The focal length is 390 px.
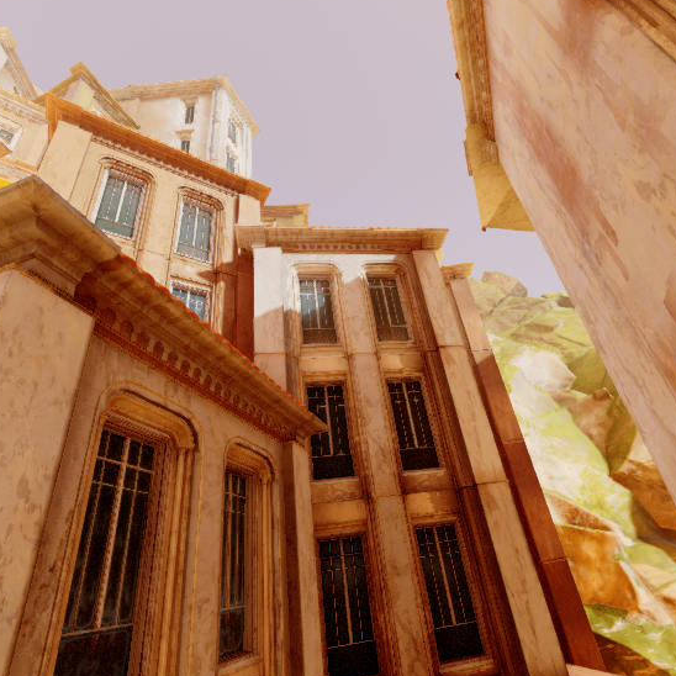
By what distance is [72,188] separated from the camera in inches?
453

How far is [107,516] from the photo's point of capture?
4319mm

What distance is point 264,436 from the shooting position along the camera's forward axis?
727cm

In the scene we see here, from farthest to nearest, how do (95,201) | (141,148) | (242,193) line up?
(242,193), (141,148), (95,201)

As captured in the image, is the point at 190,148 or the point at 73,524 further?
the point at 190,148

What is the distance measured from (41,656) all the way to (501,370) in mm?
25042

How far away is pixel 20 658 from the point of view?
9.28 feet

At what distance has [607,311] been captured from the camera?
6.44 m

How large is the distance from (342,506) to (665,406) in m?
6.44

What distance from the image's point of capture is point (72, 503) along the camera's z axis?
3.53 m

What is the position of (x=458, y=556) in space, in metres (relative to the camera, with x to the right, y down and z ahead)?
(2.78, 5.05, 8.72)

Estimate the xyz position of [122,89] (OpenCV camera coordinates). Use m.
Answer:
(-14.05, -16.25, 27.55)

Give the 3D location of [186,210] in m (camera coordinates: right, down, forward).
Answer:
(-5.20, -4.39, 14.22)

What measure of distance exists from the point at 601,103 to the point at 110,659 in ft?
26.7

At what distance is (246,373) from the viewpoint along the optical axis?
6329mm

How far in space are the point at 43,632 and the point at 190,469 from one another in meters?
2.31

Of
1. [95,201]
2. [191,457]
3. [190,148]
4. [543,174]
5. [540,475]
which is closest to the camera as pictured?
[191,457]

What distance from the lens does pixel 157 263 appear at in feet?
39.0

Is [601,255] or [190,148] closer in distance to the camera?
[601,255]

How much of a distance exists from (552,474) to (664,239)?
1648 cm

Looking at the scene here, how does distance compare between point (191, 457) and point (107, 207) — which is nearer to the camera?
point (191, 457)

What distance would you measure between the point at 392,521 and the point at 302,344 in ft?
17.2

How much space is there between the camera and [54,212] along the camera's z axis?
3623 millimetres
